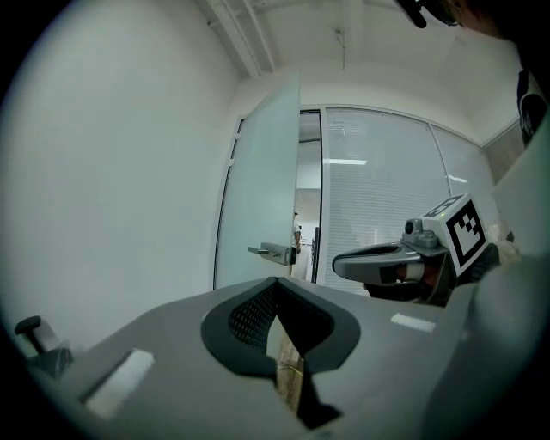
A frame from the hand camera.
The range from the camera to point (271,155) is 67.0 cm.
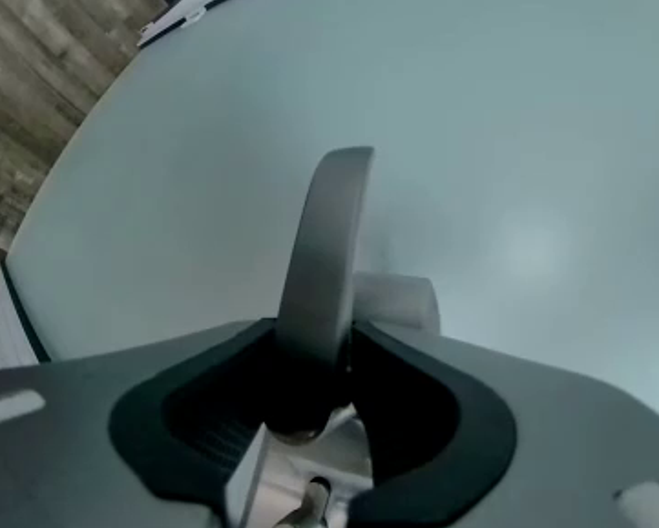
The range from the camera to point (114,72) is 62.3 cm.
